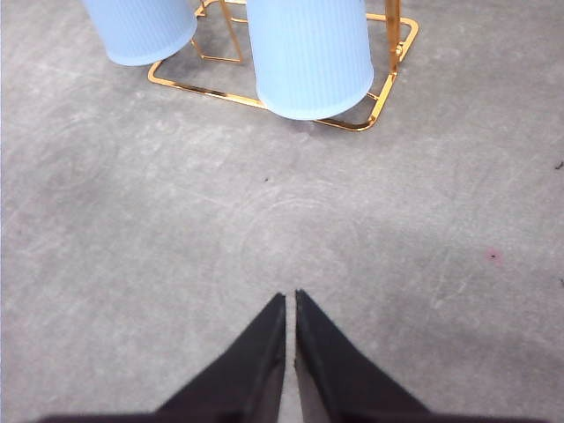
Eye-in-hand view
Query: Please tell me the depth of the spot at pixel <32, 314> as seen from the camera.
Result: 0.280 metres
Query: What's the spatial distance between the spot at pixel <32, 314> and the spot at pixel <446, 330>?
Result: 0.273 metres
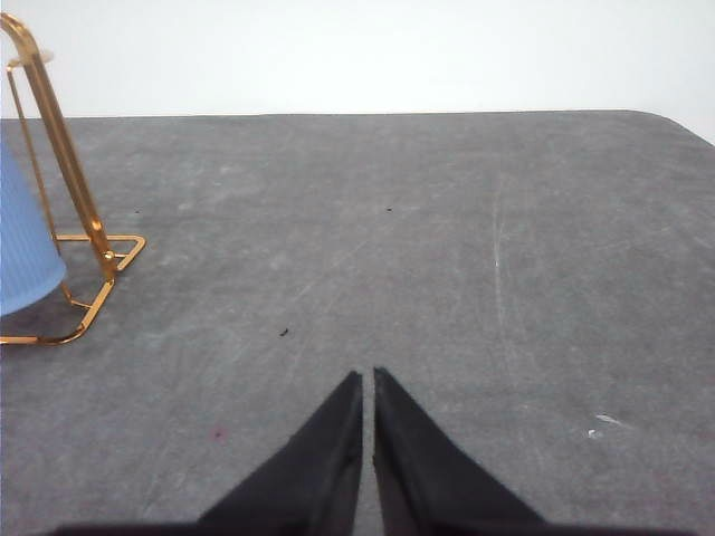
Query: Please tell me the depth of the spot at pixel <507, 348> as seen from the camera.
Result: 0.300 metres
Query: What's the spatial distance between the spot at pixel <507, 348> and the spot at pixel <501, 242>?
Result: 0.124 metres
